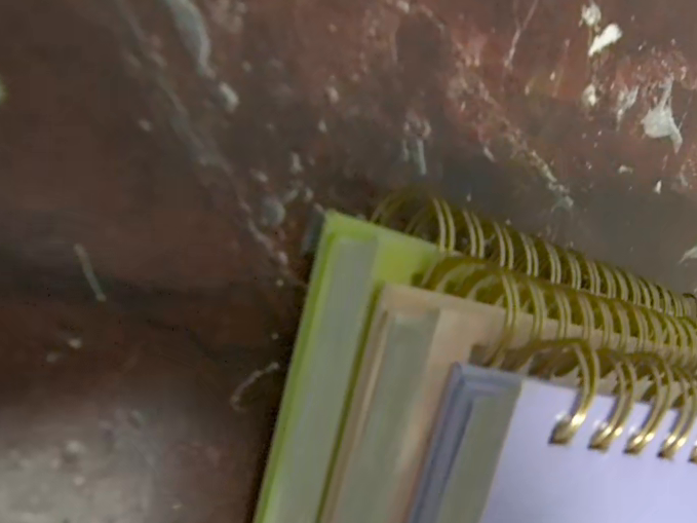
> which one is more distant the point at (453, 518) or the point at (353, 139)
The point at (353, 139)
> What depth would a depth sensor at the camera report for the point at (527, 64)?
13.4 centimetres
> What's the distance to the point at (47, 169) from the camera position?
8.3 centimetres
